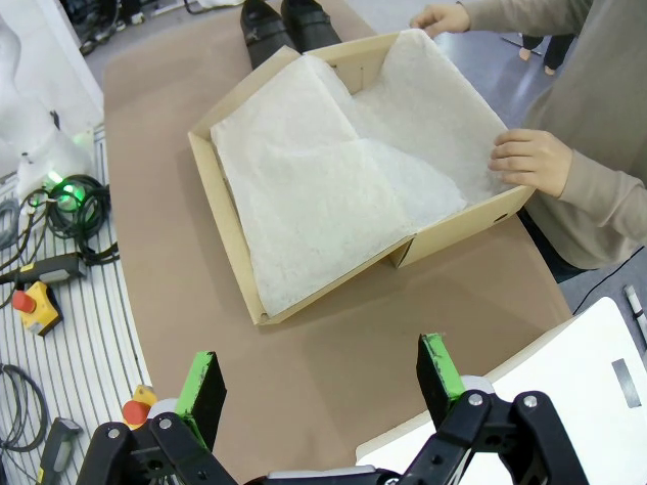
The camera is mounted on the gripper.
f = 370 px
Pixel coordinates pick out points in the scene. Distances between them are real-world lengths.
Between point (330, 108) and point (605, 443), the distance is 57 cm.
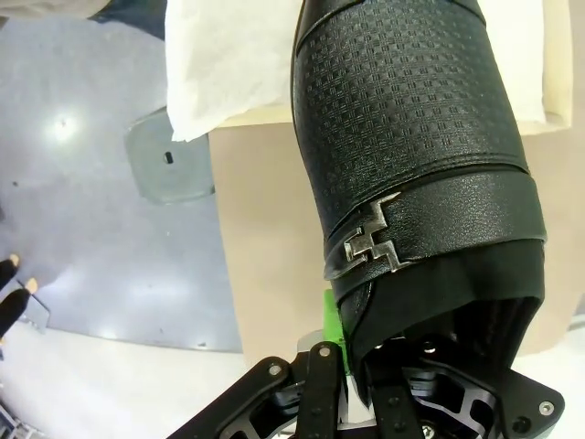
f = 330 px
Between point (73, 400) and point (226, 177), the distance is 303 cm.
